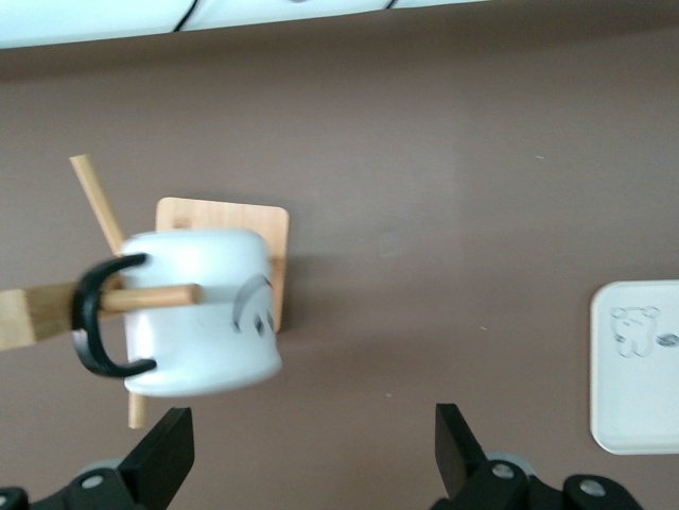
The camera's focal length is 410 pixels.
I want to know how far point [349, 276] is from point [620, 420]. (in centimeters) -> I get 39.1 cm.
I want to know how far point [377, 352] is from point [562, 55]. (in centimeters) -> I get 43.4 cm.
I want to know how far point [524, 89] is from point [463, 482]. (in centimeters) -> I get 51.3 cm.
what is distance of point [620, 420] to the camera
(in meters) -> Looks like 0.520 m.
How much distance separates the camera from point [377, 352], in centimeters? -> Its depth is about 52.1 cm.
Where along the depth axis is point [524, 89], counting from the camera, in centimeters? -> Its depth is about 50.5 cm.
